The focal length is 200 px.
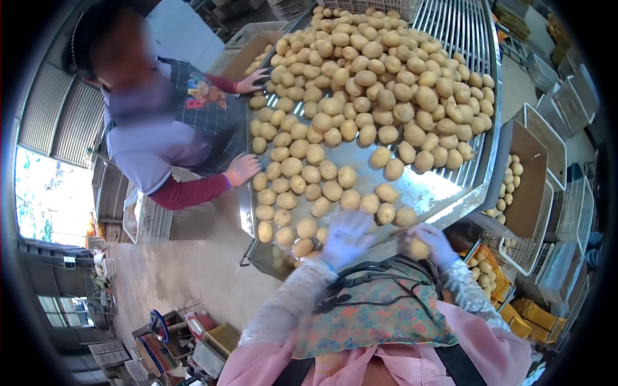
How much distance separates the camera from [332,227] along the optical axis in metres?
0.52

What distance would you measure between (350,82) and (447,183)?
1.447 feet

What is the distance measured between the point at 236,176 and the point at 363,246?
18.23 inches

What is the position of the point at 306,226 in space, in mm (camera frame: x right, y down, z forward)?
(-9, 119, 599)

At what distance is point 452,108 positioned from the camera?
422 millimetres

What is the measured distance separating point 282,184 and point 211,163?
10.44 inches

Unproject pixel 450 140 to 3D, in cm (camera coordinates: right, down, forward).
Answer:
(42.3, -14.0, 47.0)

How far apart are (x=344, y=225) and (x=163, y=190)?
51.5cm

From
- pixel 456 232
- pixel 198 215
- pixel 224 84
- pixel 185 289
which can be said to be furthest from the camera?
pixel 185 289

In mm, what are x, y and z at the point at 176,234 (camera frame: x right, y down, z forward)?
(-1047, 373, 1287)

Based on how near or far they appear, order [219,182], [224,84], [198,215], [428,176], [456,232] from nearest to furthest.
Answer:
[428,176], [219,182], [224,84], [456,232], [198,215]

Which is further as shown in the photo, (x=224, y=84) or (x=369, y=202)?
(x=224, y=84)

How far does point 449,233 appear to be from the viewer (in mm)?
1090

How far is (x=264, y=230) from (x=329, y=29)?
0.80m

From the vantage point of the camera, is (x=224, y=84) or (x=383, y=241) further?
(x=224, y=84)

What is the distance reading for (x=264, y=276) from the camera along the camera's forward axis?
1.39 metres

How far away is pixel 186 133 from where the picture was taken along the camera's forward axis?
0.44m

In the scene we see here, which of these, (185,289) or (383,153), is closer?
(383,153)

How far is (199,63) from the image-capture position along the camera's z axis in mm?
1147

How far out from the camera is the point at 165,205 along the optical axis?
0.46 meters

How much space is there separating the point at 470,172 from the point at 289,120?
65.3cm

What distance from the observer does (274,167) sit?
651mm

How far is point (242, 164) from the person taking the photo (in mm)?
647
